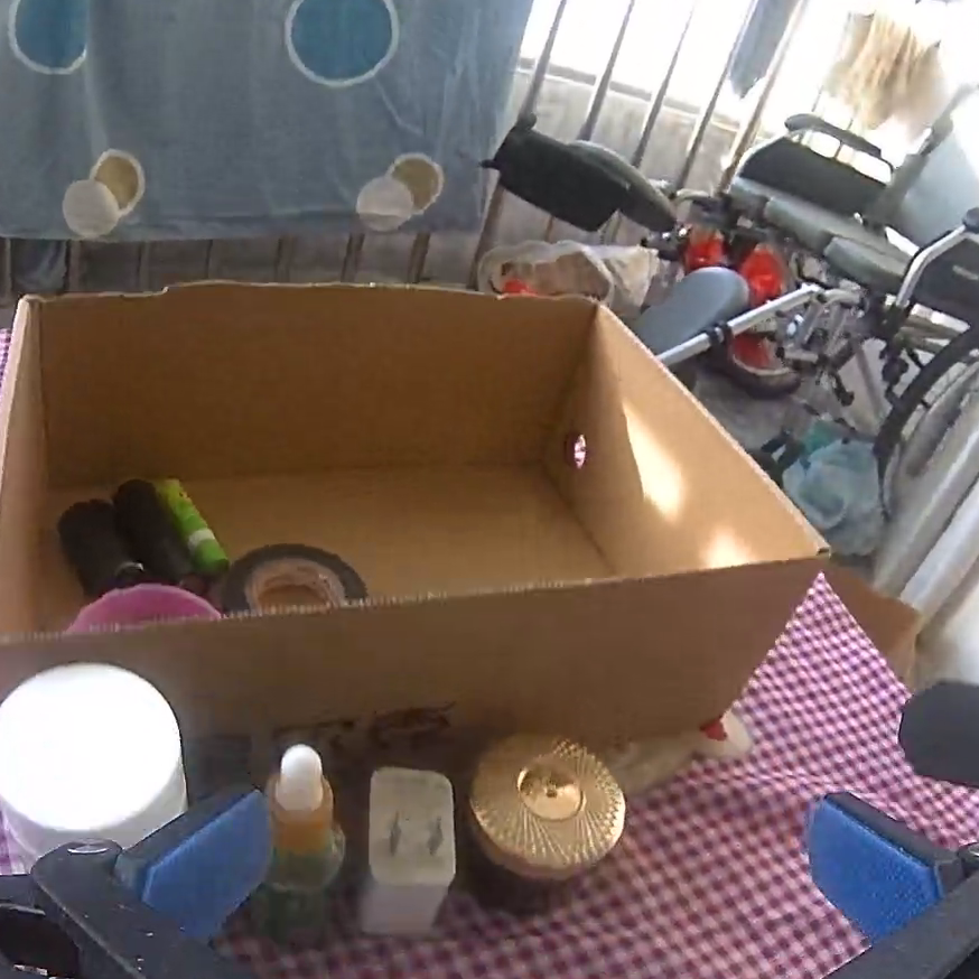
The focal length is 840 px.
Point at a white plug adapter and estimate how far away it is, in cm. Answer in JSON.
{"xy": [410, 848], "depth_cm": 24.3}
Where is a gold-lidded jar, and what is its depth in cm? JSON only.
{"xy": [547, 814], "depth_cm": 27.0}
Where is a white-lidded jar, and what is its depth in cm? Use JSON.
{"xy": [85, 758], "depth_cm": 17.0}
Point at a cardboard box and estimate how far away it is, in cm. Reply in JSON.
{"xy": [382, 646], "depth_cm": 24.0}
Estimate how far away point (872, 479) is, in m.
1.321
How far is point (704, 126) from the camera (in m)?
1.617
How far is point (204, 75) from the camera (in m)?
1.133
